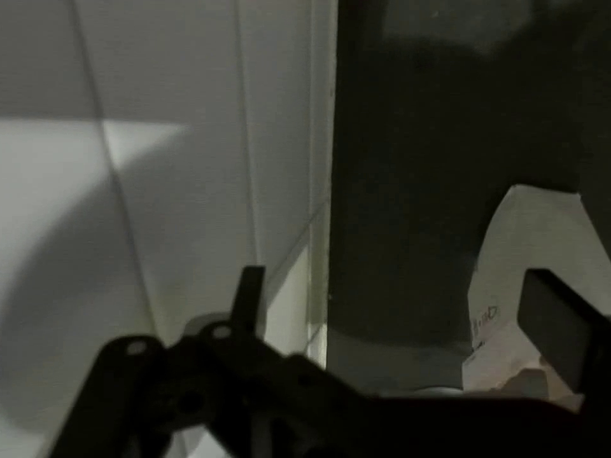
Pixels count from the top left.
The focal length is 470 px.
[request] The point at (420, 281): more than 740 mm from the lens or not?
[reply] no
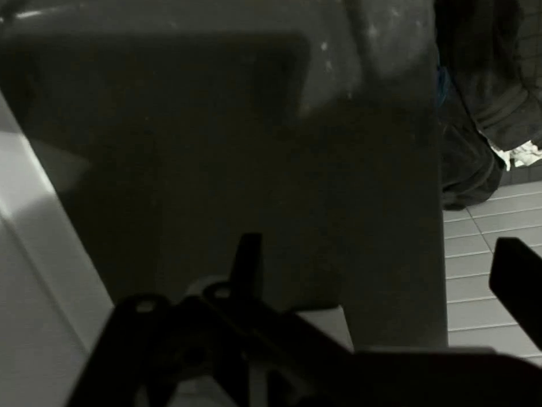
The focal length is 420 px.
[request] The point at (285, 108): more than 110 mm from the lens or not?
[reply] yes
